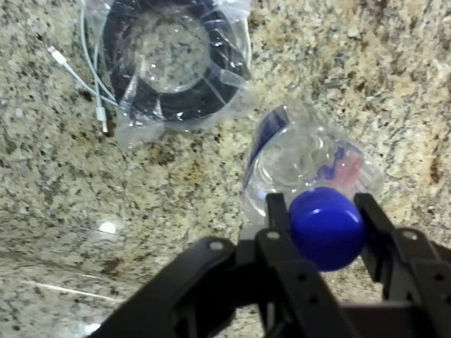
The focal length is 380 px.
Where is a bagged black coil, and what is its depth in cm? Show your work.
Position in the image: (171, 108)
Opposite edges: (103, 71), (249, 67)
Size in the image = sqrt((249 - 103)^2 + (71 - 67)^2) = 146 px
Real size: about 13.6 cm
Distance from the camera = focal length * real size / size in the image = 380 * 13.6 / 146 = 35.4 cm
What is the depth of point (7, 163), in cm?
42.5
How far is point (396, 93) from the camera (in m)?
0.39
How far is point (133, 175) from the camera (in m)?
0.43
